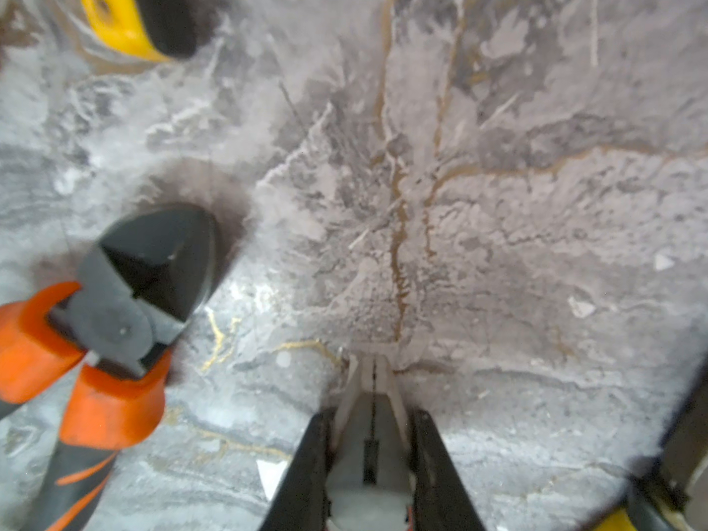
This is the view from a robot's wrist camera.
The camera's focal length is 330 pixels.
[request] Please tell me how far I should go up or down in the tool frame to center on the orange-and-black cutter pliers at pixel (118,316).
[reply] Up: 4.3 centimetres
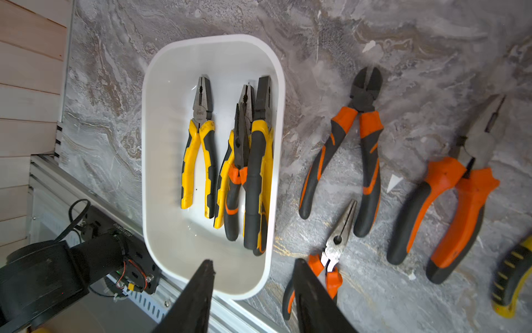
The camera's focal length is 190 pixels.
[request] Please tell me how far I should go up or down in the tool frame to center on the orange-and-black diagonal cutter at pixel (364,93).
[reply] Up: 6.5 centimetres
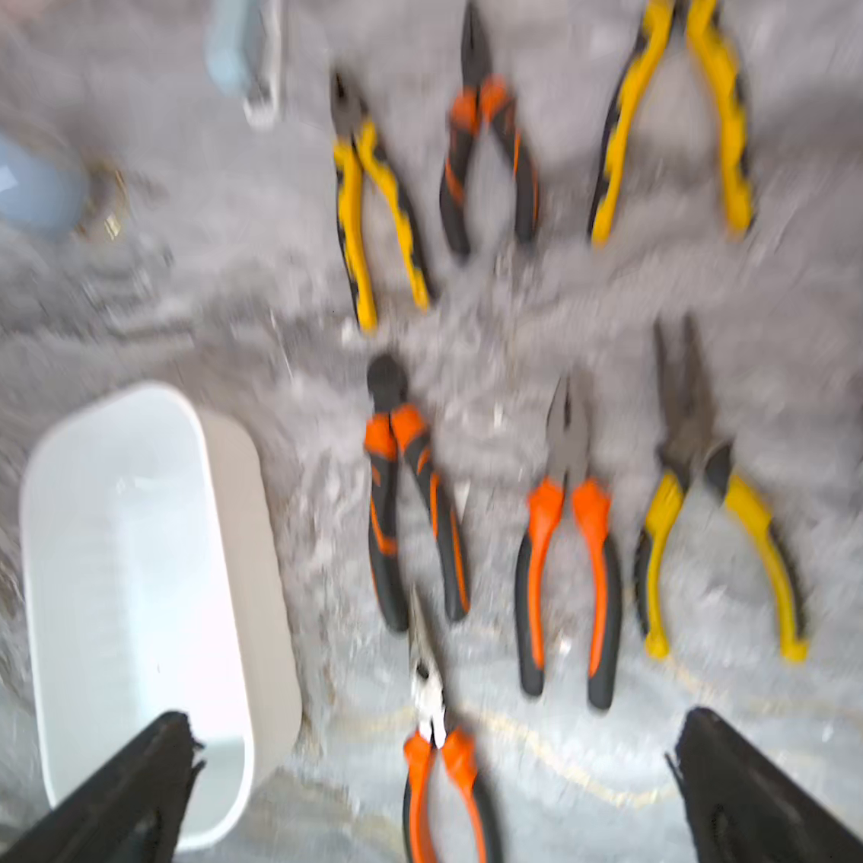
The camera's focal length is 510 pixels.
[request] Please tell me how far I should go up or down in the tool frame to center on the blunt pliers at pixel (360,154).
[reply] Up: 10.1 centimetres
